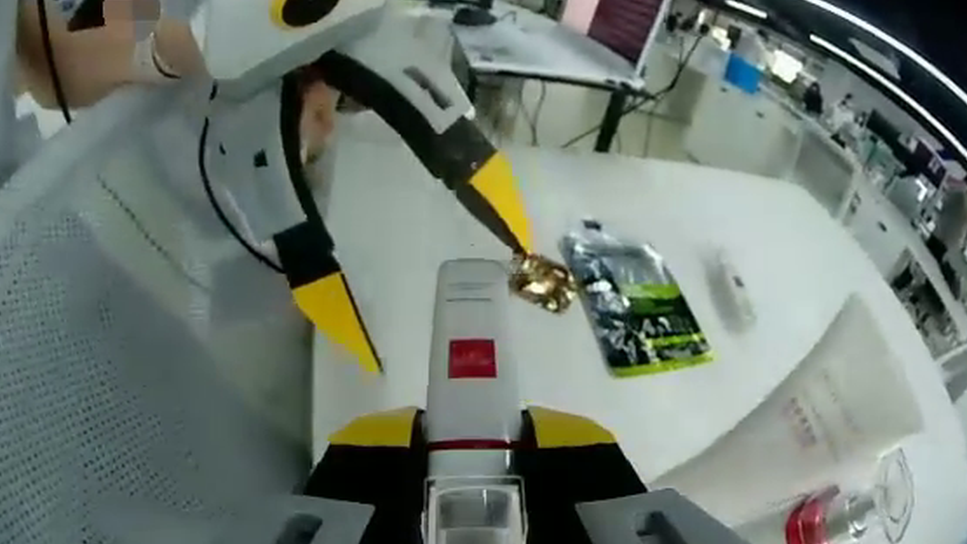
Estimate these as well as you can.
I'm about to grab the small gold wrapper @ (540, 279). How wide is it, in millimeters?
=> 63 millimeters
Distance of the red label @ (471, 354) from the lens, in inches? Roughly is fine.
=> 5 inches
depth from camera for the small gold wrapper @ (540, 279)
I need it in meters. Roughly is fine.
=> 0.33 meters
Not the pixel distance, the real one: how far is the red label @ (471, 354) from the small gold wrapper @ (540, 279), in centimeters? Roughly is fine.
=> 22 centimeters
